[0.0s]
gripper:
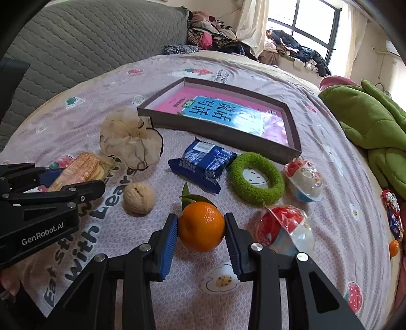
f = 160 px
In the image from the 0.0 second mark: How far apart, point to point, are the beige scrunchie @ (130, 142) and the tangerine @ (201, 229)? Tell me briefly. Around 13.1 cm.
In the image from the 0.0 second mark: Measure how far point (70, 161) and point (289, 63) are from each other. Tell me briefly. About 298.7 cm, straight-line.
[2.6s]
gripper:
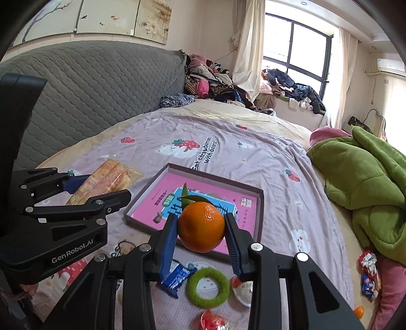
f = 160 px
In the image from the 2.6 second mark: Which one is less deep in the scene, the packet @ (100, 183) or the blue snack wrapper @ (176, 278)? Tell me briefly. Going with the packet.
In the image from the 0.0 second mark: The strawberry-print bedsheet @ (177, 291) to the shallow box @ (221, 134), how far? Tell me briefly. Just about 21.9 cm.
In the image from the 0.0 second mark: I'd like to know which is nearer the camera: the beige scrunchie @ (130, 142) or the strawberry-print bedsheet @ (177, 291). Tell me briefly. The strawberry-print bedsheet is closest.
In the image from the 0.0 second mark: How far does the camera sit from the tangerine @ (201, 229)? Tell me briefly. Roughly 9.9 cm from the viewpoint.
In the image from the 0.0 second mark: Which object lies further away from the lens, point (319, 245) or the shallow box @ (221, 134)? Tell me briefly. The shallow box @ (221, 134).
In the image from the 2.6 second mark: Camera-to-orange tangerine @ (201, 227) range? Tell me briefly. About 10.0 cm from the camera.
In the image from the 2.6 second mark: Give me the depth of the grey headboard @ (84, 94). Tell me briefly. The camera is 55.3 cm from the grey headboard @ (84, 94).
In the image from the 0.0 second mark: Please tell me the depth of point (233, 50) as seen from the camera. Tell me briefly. The camera is 136.8 cm from point (233, 50).
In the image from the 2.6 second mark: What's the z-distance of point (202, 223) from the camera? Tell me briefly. Estimated at 10.1 cm.
